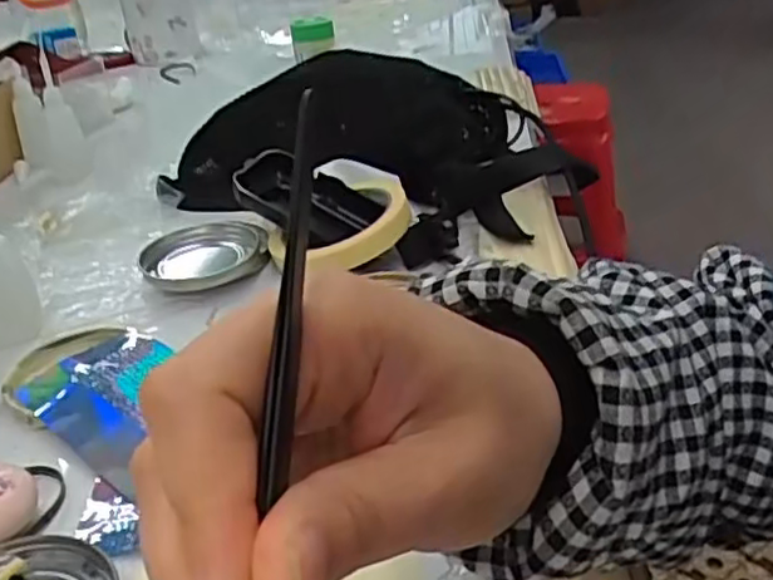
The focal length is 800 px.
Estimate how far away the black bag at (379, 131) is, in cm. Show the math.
Opposite edges: (207, 119), (577, 192)
Physical size ≈ 28.9 cm
Size in pixels = √((577 − 207)² + (192 − 119)²) = 377 px
Distance from the camera = focal length × physical size / size in pixels = 800 × 28.9 / 377 = 61.3 cm
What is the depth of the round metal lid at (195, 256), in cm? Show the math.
Opposite edges: (139, 270), (267, 244)
Physical size ≈ 8.9 cm
Size in pixels = √((267 − 139)² + (270 − 244)²) = 131 px
Distance from the camera = focal length × physical size / size in pixels = 800 × 8.9 / 131 = 54.4 cm
